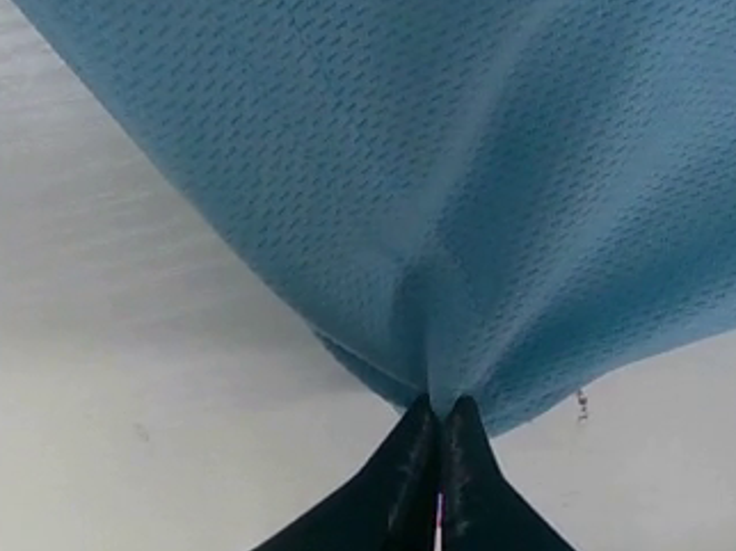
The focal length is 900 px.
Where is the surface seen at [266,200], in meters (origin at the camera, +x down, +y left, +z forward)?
(-0.010, 0.014, 0.126)

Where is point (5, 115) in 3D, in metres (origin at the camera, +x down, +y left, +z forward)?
(-0.019, 0.044, 0.116)

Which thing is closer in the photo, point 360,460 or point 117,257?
point 117,257

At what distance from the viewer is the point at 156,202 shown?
12.9 cm

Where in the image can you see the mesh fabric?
(661, 51)

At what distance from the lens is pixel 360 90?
116 millimetres

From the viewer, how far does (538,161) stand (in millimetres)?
121

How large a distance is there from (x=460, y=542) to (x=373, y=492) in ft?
0.057

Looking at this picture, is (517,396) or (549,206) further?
(517,396)

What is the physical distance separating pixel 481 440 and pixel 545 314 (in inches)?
1.19

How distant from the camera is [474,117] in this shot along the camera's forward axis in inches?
4.66

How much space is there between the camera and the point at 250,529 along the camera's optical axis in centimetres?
19.6

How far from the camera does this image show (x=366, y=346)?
14.6cm

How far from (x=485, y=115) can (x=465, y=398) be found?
0.047m

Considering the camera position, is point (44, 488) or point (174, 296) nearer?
point (174, 296)

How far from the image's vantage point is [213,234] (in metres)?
0.134

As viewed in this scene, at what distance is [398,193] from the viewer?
0.414 feet
